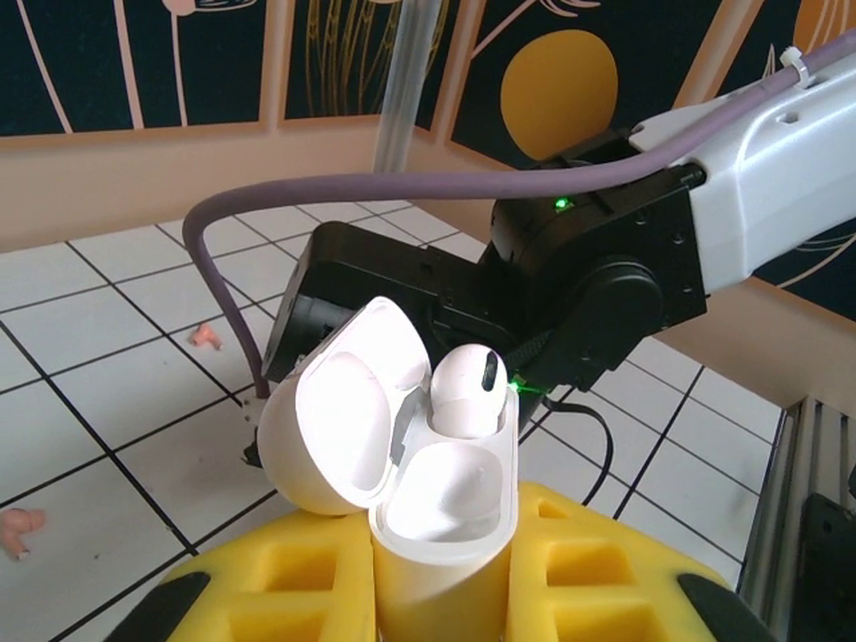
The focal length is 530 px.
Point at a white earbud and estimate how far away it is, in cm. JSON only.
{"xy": [471, 380], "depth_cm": 10.1}
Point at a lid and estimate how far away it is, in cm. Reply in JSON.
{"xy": [335, 421], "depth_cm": 7.8}
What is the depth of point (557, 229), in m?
0.187
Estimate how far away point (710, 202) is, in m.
0.177
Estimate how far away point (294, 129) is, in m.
0.760
